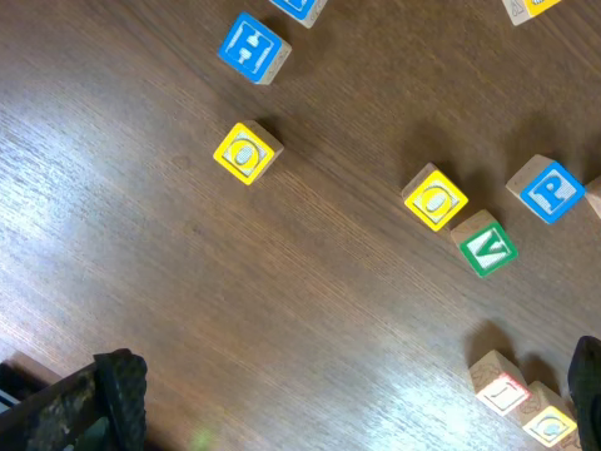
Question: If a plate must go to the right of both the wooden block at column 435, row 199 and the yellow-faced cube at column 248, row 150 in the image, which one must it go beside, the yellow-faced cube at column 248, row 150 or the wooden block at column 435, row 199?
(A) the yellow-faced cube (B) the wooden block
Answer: B

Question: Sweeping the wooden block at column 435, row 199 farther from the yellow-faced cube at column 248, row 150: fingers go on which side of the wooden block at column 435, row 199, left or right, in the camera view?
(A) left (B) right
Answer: A

